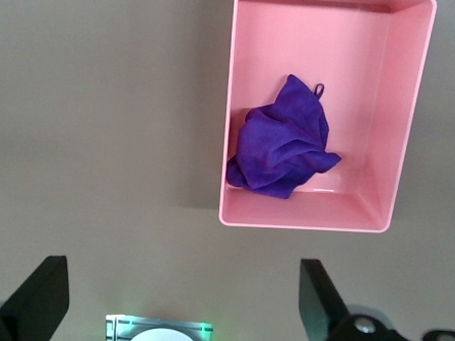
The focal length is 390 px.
The cloth at (284, 134), left or right of the fingertips, and how much? Measure in mm. No need to be exact.
Answer: Just about 114 mm right.
If the hand keeps moving straight where it points, how far until the fingertips are level with the cloth at (284, 134)? Measure in mm. No need to be exact.
Answer: I'd say 390 mm.
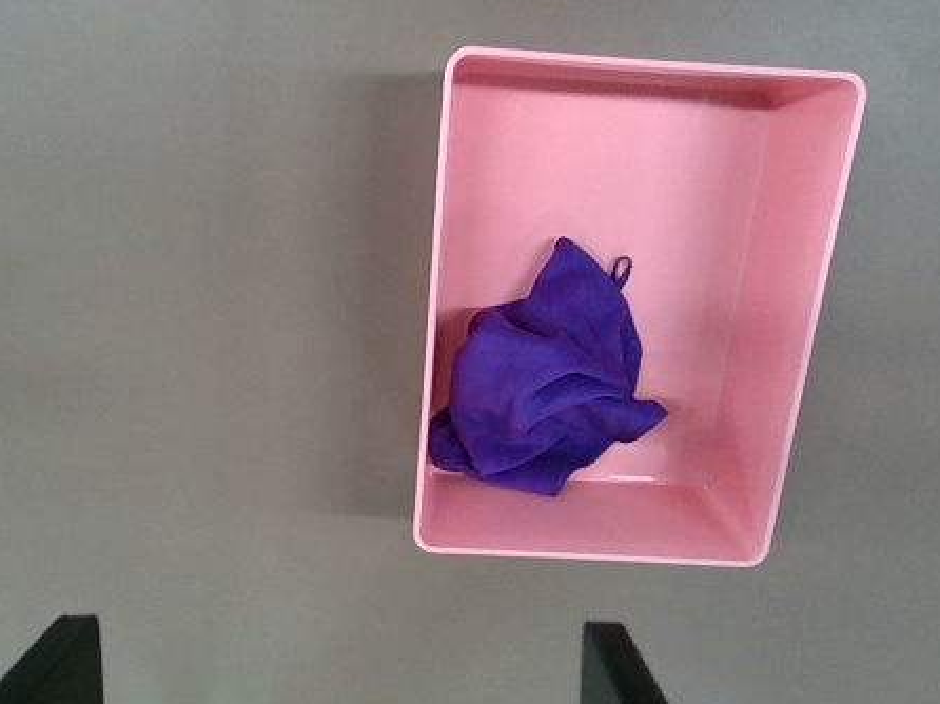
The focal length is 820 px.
The cloth at (551, 359), left or right of the fingertips, and how much? Measure in mm. No need to be exact.
Answer: Just about 114 mm right.
If the hand keeps moving straight where it points, how far until the fingertips are level with the cloth at (551, 359)? Measure in mm. No need to be exact.
Answer: I'd say 388 mm.
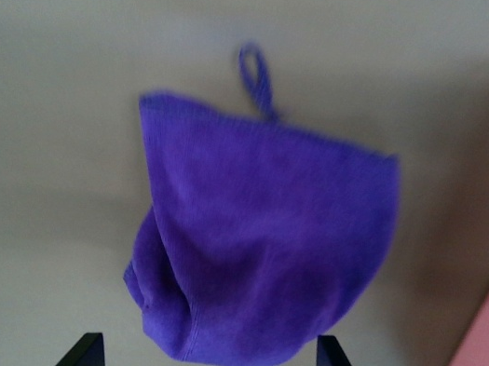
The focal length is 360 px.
The cloth at (265, 233), left or right of the fingertips, and how much? Measure in mm. No need to be exact.
Answer: Just about 28 mm right.
If the hand keeps moving straight where it points, how far until the fingertips are level with the cloth at (265, 233)? Measure in mm. No need to be exact.
Answer: I'd say 52 mm.
